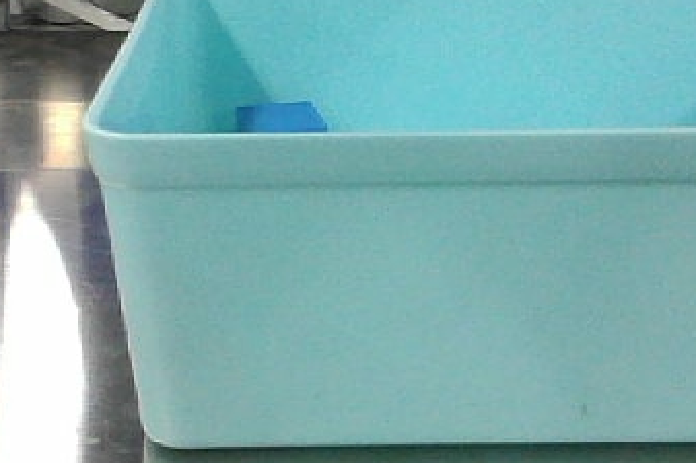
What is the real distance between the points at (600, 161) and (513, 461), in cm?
9.8
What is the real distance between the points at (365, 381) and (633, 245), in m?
0.081
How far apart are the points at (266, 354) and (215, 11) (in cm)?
23.7
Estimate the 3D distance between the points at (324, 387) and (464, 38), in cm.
24.2
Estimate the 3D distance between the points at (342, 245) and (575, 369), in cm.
7.6
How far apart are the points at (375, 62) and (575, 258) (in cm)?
23.2
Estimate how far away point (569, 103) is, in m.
0.483
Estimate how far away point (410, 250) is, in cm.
26.2
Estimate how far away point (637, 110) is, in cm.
48.6
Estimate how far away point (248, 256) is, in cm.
26.2
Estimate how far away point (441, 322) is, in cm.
27.3
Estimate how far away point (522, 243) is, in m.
0.262
